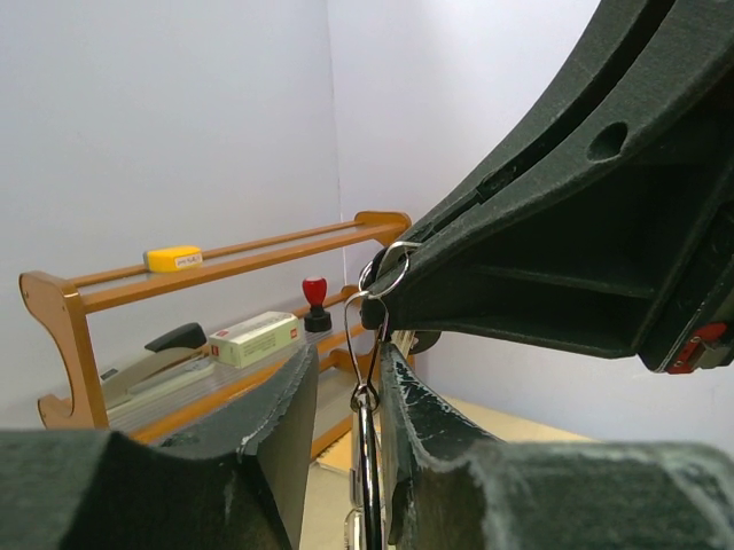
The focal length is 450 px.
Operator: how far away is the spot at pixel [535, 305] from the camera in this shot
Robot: Roughly 13.6 centimeters.
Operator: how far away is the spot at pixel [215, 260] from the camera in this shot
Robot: Roughly 51.4 centimeters.
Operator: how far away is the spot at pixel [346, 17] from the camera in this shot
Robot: Roughly 77.2 centimeters.
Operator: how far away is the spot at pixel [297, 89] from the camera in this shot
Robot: Roughly 76.0 centimeters.
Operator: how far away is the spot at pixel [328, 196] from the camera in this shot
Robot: Roughly 84.8 centimeters.
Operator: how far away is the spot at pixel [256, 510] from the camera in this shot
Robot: Roughly 6.0 centimeters.
